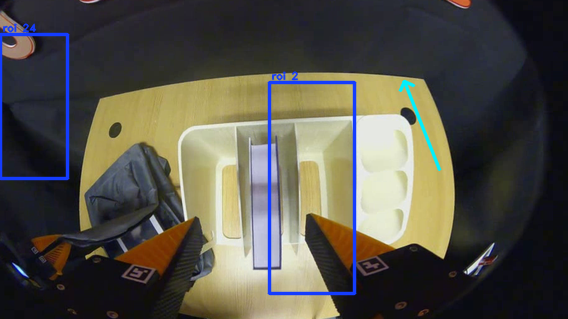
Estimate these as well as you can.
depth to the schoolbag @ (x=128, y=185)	36.3 centimetres.
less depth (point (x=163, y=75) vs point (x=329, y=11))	Point (x=329, y=11).
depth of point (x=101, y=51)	22.9 centimetres.
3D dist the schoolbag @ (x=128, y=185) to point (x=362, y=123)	50.0 centimetres.
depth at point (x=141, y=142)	46.2 centimetres.
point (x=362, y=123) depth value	27.2 centimetres.
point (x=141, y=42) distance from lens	25.4 centimetres.
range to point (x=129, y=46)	25.4 centimetres.
